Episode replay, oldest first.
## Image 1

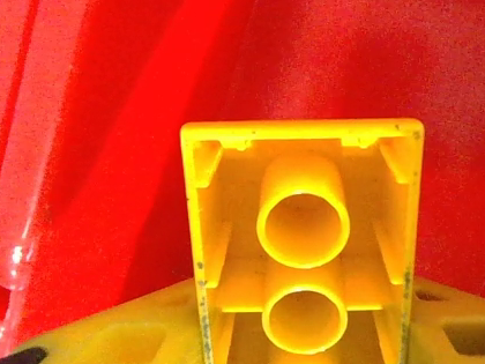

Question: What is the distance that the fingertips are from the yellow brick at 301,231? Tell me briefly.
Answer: 0.026 m from the fingertips.

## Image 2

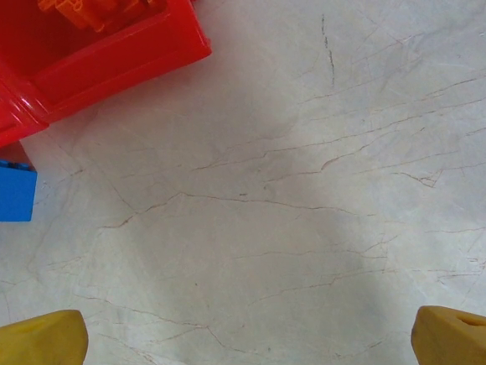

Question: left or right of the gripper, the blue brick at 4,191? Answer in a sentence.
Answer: I'm going with left.

